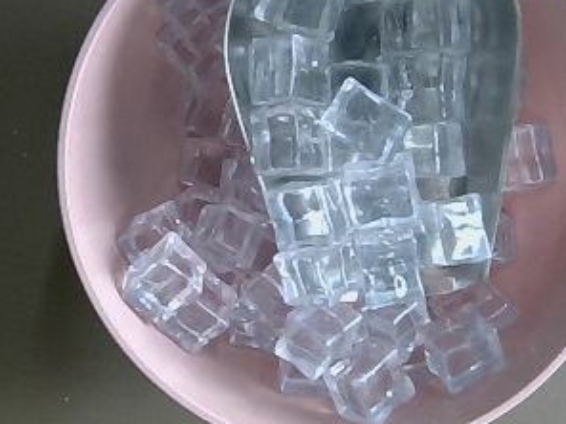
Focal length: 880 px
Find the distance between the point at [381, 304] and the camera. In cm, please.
approximately 31.2 cm
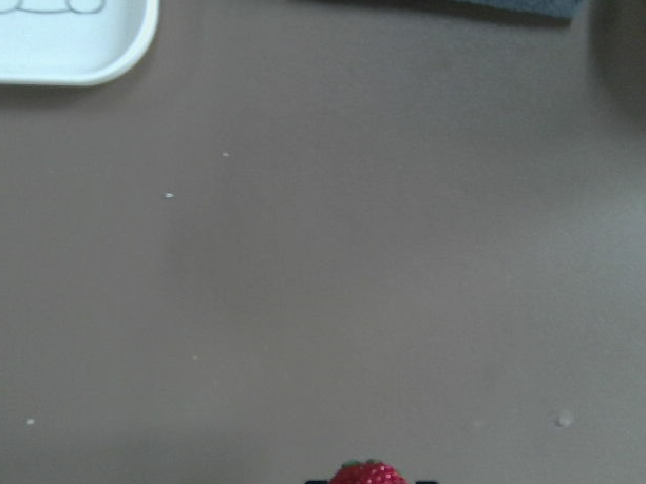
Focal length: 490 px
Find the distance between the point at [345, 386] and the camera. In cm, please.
approximately 21.9 cm
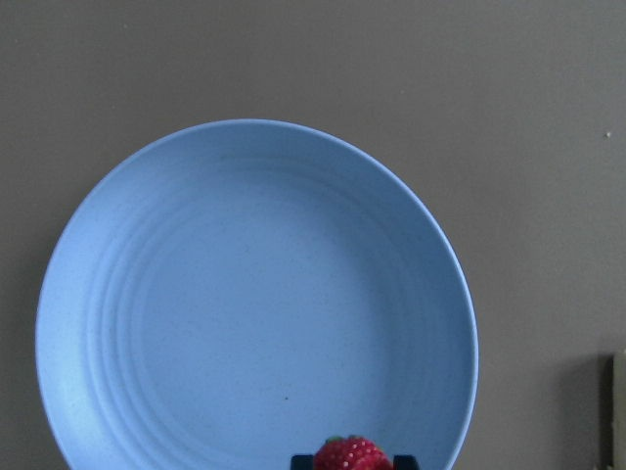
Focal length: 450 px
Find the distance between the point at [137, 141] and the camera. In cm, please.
approximately 28.0 cm
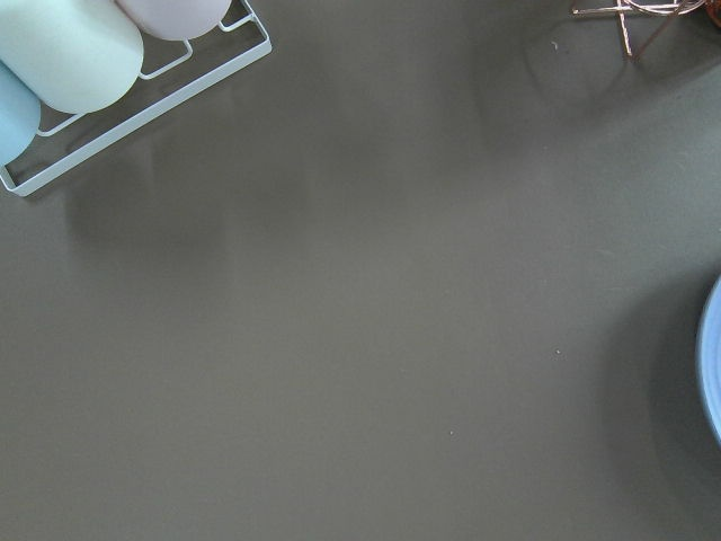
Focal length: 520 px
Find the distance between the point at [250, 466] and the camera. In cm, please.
approximately 36.5 cm
